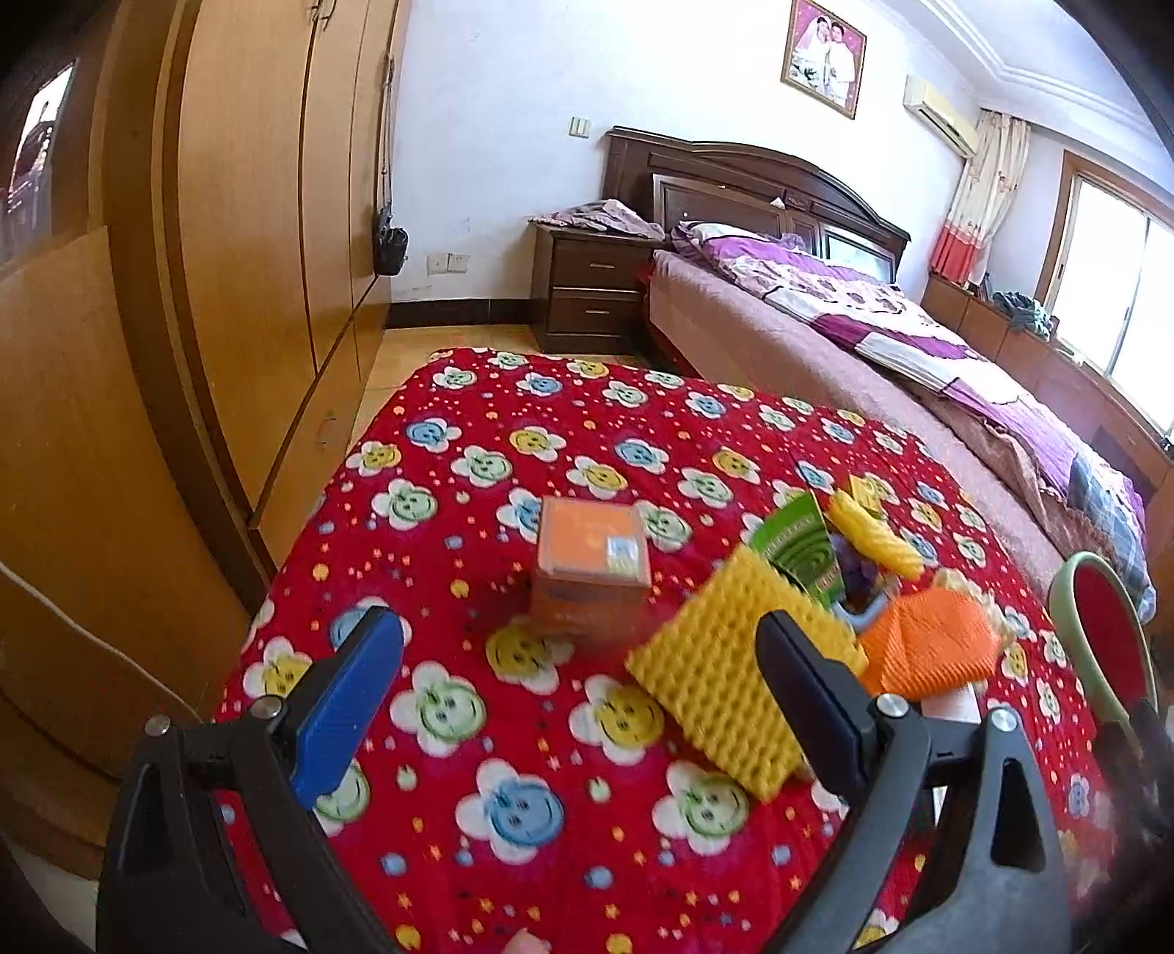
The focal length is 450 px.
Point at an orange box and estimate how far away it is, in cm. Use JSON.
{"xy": [593, 577], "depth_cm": 16.5}
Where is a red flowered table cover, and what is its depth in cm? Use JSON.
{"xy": [515, 789], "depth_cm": 14.0}
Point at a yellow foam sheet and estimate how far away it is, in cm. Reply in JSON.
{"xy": [698, 667], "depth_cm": 16.6}
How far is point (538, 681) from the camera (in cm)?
17.8
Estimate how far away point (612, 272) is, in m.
1.609
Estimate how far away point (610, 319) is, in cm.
173.2
